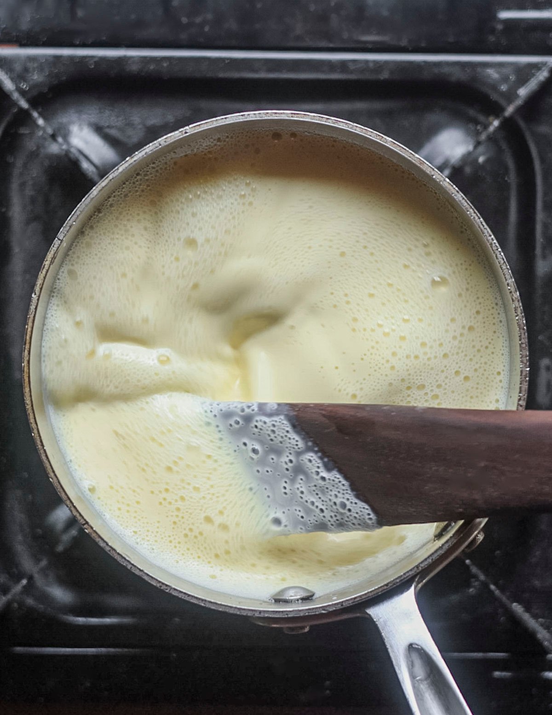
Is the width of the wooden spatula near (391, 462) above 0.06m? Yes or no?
no
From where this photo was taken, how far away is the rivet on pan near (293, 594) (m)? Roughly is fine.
0.41m, roughly.
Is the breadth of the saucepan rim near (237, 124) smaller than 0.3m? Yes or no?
yes
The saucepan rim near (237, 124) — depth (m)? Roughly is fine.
That's 0.41m.
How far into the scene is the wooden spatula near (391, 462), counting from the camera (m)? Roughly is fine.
0.40m from the camera.
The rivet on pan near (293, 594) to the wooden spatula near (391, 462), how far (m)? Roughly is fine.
About 0.06m, straight-line.
